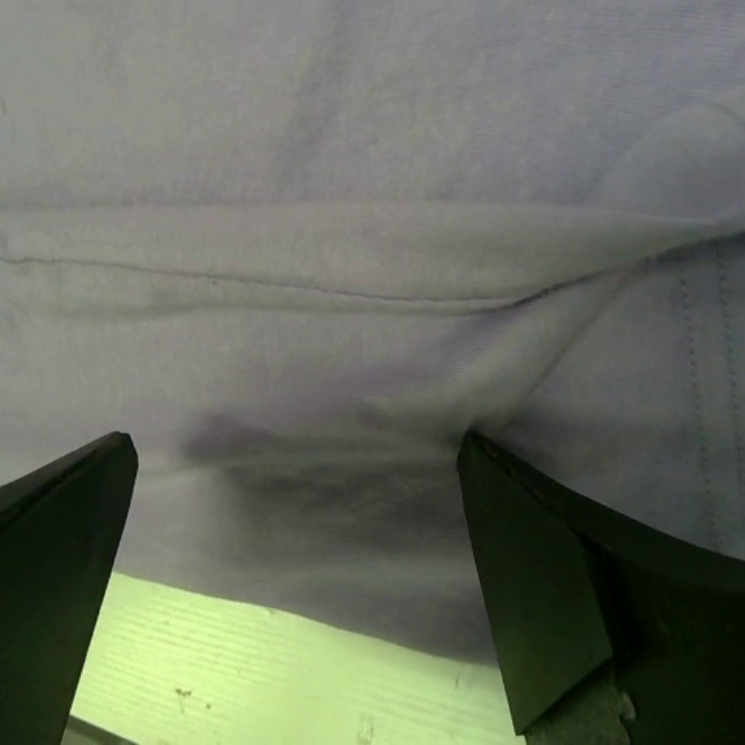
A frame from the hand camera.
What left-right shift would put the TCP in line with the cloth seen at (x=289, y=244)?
Left by 2 millimeters
